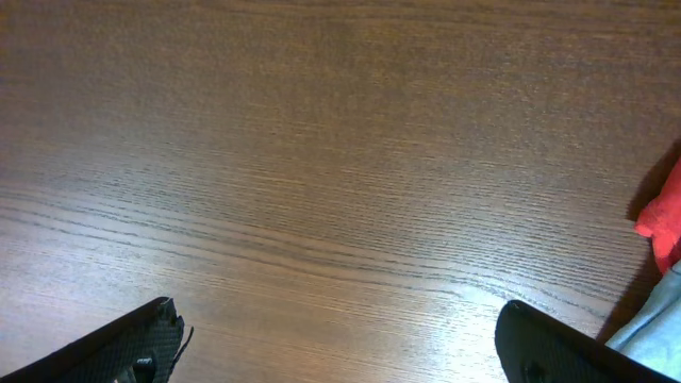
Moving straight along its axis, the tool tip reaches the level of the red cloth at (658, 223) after 0.097 meters.
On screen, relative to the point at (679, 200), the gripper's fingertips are lower.
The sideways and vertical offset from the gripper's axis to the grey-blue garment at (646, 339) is 0.190 meters to the right and 0.100 meters down.
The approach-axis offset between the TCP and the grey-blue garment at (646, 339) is 0.084 meters.
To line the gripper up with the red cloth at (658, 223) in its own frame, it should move 0.180 meters to the right and 0.026 meters down.
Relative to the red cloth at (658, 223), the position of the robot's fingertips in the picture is lower.
